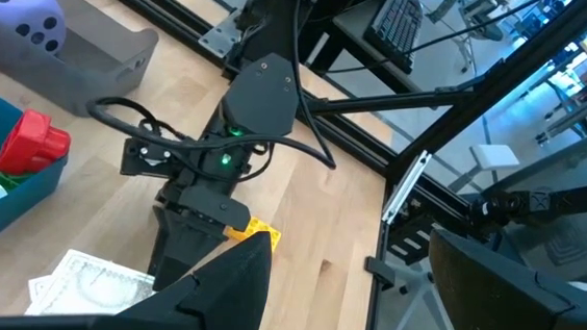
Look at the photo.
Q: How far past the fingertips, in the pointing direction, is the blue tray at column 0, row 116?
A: 230 mm.
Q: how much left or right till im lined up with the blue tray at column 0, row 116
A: Left by 319 mm.
